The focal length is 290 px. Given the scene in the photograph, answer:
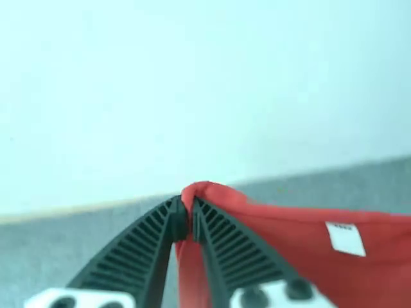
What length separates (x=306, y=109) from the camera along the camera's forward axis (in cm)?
49.2

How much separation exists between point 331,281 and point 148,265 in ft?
0.348

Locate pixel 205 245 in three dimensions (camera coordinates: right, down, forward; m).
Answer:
(0.000, 0.034, 0.107)

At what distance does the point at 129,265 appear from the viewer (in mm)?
89

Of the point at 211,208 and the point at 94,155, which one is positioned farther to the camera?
the point at 94,155

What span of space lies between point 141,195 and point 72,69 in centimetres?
26.9

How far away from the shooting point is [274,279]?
79 millimetres

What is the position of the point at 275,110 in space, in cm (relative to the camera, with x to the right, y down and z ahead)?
(12.0, -7.5, 49.3)

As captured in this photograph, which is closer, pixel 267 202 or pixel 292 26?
pixel 292 26

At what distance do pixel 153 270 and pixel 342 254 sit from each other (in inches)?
4.25

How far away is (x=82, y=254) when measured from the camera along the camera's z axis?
0.503 meters

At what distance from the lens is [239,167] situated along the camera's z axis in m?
0.560

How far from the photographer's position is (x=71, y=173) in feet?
1.814

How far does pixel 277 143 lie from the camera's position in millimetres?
533

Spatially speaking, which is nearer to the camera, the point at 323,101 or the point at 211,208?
the point at 211,208

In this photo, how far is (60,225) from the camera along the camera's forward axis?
562mm

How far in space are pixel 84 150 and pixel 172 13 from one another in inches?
11.01
